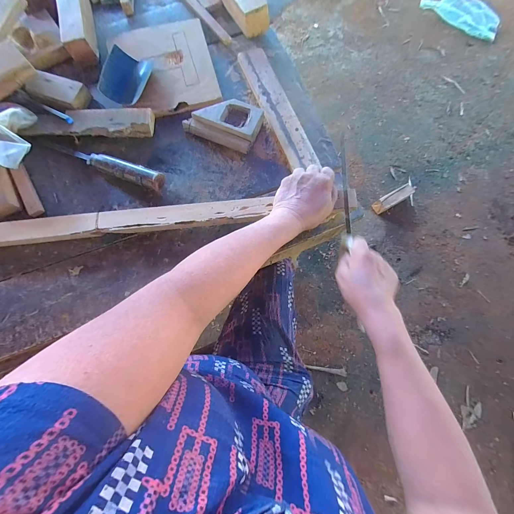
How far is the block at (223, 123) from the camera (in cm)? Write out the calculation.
Endpoints: (191, 112), (256, 137)
Actual size ≈ 12.3 cm
Size in pixels = √((256 − 191)² + (137 − 112)²) = 70 px
Focal length ≈ 250 px
Distance = focal length × actual size / size in pixels = 250 × 12.3 / 70 = 43.9 cm
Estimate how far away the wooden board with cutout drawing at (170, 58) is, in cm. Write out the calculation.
Endpoints: (107, 47), (200, 20)
Actual size ≈ 18.0 cm
Size in pixels = √((200 − 107)² + (47 − 20)²) = 97 px
Distance = focal length × actual size / size in pixels = 250 × 18.0 / 97 = 46.4 cm
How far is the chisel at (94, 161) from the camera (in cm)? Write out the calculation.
Endpoints: (38, 138), (164, 184)
Actual size ≈ 22.8 cm
Size in pixels = √((164 − 38)² + (184 − 138)²) = 134 px
Distance = focal length × actual size / size in pixels = 250 × 22.8 / 134 = 42.5 cm
